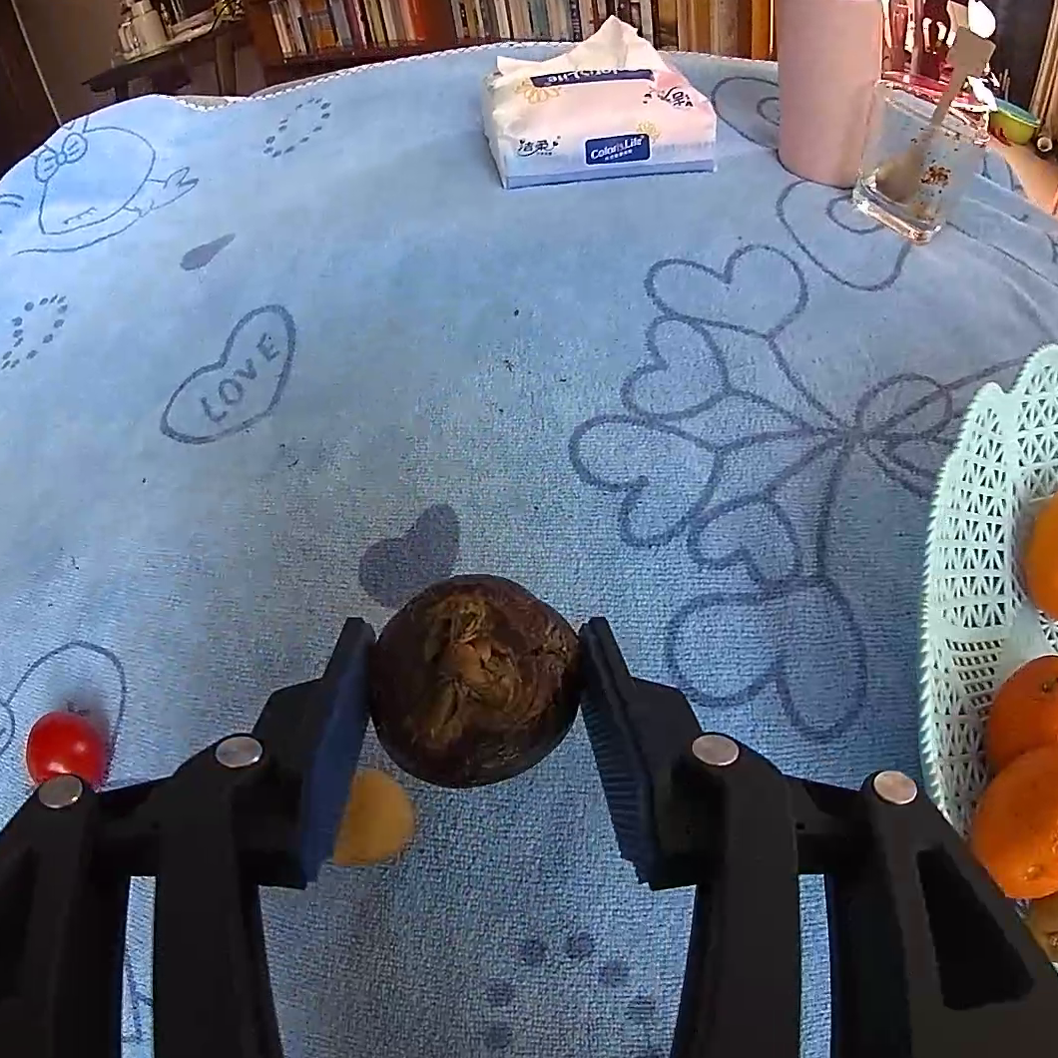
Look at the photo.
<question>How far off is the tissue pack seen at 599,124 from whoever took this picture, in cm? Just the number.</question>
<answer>28.3</answer>
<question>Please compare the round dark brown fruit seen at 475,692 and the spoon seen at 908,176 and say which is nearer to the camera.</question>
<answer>round dark brown fruit</answer>
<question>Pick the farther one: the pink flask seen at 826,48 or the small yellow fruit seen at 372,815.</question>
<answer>pink flask</answer>
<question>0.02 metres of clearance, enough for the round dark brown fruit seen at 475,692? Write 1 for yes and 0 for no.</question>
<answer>0</answer>
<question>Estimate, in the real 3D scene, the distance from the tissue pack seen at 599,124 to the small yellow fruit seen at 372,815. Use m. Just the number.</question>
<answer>0.324</answer>
